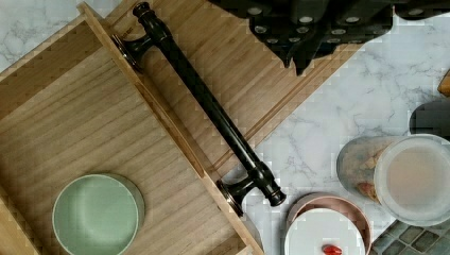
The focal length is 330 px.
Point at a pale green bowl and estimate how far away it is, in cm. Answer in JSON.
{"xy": [98, 216], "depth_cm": 46.8}
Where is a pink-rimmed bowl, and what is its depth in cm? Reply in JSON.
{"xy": [359, 222], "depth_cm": 46.7}
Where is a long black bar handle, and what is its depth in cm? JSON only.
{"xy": [207, 106], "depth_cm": 41.7}
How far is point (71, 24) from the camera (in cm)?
39.2
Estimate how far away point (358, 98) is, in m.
0.507
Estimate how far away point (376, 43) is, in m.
0.508
